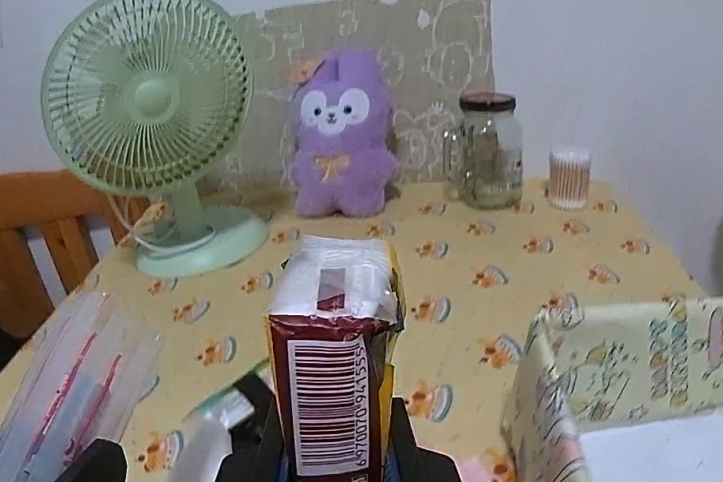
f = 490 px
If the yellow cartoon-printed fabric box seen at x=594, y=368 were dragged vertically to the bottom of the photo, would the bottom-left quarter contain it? No
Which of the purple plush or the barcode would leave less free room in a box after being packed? The purple plush
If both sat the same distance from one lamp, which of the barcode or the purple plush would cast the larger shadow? The purple plush
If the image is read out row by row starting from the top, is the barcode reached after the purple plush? Yes
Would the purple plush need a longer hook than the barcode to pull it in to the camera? Yes
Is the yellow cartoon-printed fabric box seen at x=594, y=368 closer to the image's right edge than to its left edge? Yes
